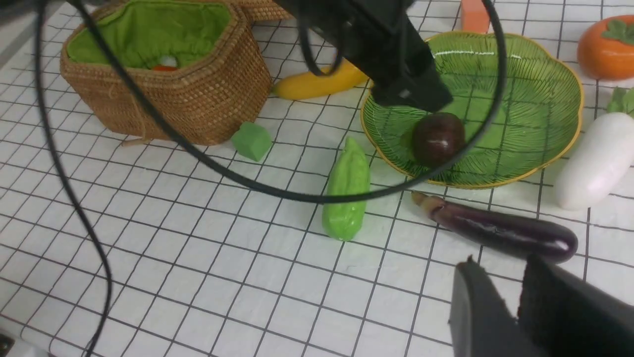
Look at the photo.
farther item, the eggplant vs the orange cube: orange cube
3D distance between the orange cube at x=474, y=15 and the eggplant at x=500, y=232 (cm): 34
width (the eggplant) (cm): 4
